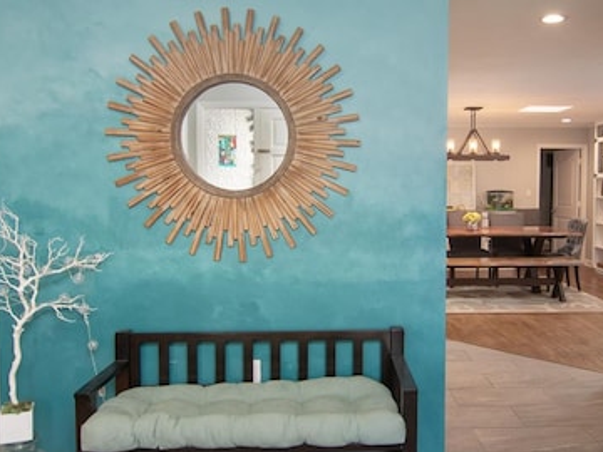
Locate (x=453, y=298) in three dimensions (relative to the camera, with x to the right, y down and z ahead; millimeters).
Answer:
(1890, 907, 7534)

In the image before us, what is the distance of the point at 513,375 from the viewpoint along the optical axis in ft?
14.6

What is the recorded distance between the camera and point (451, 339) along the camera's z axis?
18.3 ft

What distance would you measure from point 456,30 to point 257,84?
204 cm

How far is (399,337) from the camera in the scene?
270 centimetres

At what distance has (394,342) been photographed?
2.69 meters

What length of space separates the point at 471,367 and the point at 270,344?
245cm

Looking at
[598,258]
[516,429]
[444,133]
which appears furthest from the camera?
[598,258]

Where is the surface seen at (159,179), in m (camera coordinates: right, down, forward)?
(-0.61, -0.20, 2.79)

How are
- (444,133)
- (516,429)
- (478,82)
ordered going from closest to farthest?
(444,133), (516,429), (478,82)

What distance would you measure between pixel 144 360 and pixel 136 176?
0.82 m

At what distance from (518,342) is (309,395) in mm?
3427

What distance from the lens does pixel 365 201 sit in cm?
276

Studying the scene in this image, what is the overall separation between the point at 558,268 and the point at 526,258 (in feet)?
1.42

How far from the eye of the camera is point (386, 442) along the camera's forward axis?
7.38 feet

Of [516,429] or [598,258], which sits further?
[598,258]

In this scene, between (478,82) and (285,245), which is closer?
(285,245)

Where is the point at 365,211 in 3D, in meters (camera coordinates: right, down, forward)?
(0.29, -0.06, 2.77)

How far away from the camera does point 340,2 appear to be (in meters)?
2.71

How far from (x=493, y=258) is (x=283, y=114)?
567cm

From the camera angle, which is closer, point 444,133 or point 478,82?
point 444,133

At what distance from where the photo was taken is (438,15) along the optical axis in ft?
8.79

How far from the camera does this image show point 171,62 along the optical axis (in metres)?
2.75
